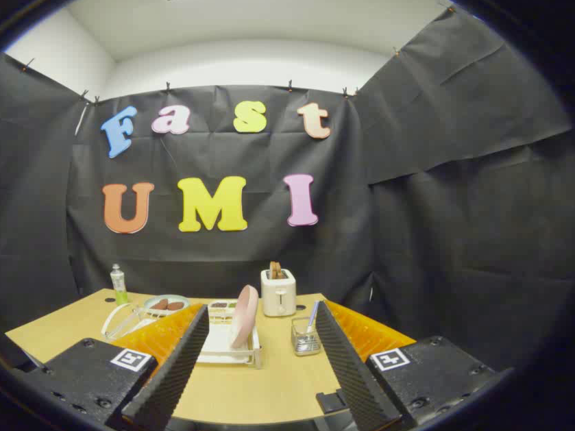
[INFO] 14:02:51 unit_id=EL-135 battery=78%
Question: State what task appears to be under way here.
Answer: A gripper seems to be handling dishes at a white dish rack on a table.

Question: How far away does point (98, 161) sit from the point where this was shot?
Answer: 89.2 centimeters.

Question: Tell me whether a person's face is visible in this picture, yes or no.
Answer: No, there is no person's face visible.

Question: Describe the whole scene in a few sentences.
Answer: A light wooden table holds a white rack with a pink dish, a white toaster, a small clear container and a bottle. Black cloth hangs behind it, decorated with colorful letters, and two dark gripper fingers with orange parts reach in from the bottom of the view.

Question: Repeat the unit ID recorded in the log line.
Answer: The unit ID is EL-135.

